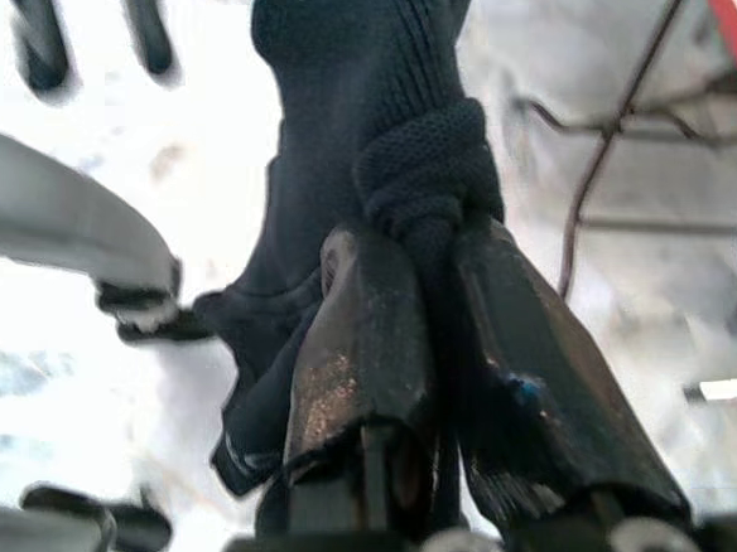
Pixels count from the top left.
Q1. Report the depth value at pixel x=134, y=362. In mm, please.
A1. 912 millimeters

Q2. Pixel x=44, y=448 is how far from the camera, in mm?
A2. 841 millimeters

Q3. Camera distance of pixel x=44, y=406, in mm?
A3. 865 millimeters

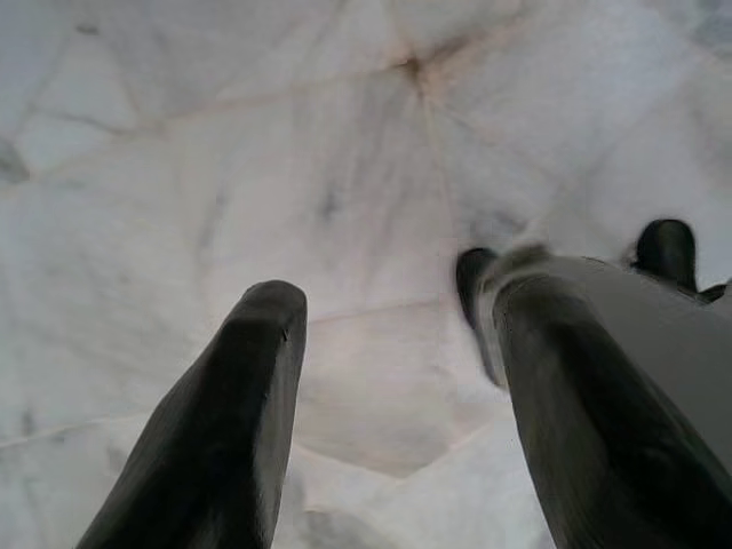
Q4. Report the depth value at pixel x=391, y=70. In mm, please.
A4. 594 millimeters

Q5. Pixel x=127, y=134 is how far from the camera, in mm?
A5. 641 millimeters

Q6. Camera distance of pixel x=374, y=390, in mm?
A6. 657 millimeters

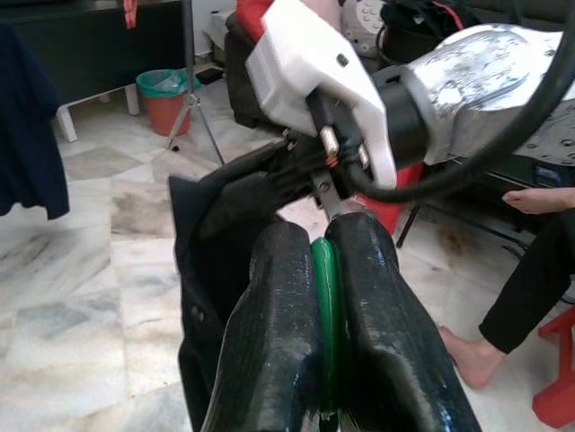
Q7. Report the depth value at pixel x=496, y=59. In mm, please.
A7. 178 millimeters

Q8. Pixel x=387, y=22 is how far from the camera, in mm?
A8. 1065 millimeters

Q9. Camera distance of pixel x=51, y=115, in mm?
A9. 936 millimeters

